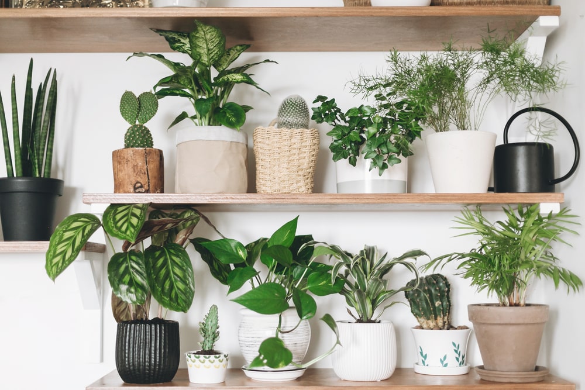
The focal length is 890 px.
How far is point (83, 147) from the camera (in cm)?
189.7
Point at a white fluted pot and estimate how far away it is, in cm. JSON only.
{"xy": [365, 351], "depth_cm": 168.2}
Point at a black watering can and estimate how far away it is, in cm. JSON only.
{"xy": [529, 161], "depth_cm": 170.3}
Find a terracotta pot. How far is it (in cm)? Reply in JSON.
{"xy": [508, 335], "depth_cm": 165.9}
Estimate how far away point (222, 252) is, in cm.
171.2
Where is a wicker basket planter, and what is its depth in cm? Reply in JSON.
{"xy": [285, 159], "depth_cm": 171.6}
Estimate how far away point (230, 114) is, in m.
1.710
